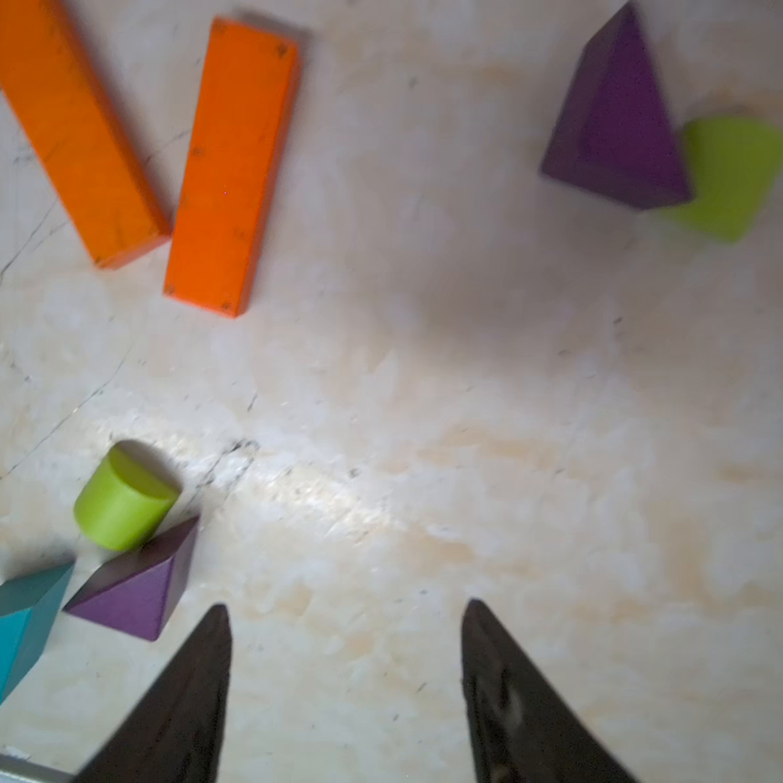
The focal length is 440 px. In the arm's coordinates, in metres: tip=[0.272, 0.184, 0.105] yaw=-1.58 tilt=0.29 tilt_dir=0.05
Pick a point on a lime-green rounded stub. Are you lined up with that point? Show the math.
Lime-green rounded stub: pixel (124, 501)
Where the gripper would land: (343, 467)
Error right in the image ~ -0.091 m
Error up in the image ~ -0.010 m
Image right, in the arm's axes = (cos(yaw), sin(yaw)) = (cos(-1.58), sin(-1.58)) = (-0.009, -1.000)
Image up, in the arm's axes = (-sin(yaw), cos(yaw)) = (1.000, -0.009)
Move = error right * image right + error up * image up = -0.091 * (-0.009, -1.000) + (-0.010) * (1.000, -0.009) = (-0.009, 0.091) m
New position = tip + move = (0.272, 0.184) + (-0.009, 0.091) = (0.263, 0.275) m
Length of the move = sqrt((-0.009)**2 + 0.091**2) = 0.091 m
Lined up (within 0.02 m)? 0.091 >= 0.02, so no
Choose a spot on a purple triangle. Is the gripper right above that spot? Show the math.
Purple triangle: pixel (612, 153)
Where the gripper would land: (343, 467)
Error right in the image ~ 0.085 m
Error up in the image ~ 0.112 m
Image right, in the arm's axes = (cos(yaw), sin(yaw)) = (cos(-1.58), sin(-1.58)) = (-0.009, -1.000)
Image up, in the arm's axes = (-sin(yaw), cos(yaw)) = (1.000, -0.009)
Move = error right * image right + error up * image up = 0.085 * (-0.009, -1.000) + 0.112 * (1.000, -0.009) = (0.111, -0.086) m
New position = tip + move = (0.272, 0.184) + (0.111, -0.086) = (0.383, 0.098) m
Length of the move = sqrt(0.111**2 + (-0.086)**2) = 0.140 m
Lined up (within 0.02 m)? 0.140 >= 0.02, so no
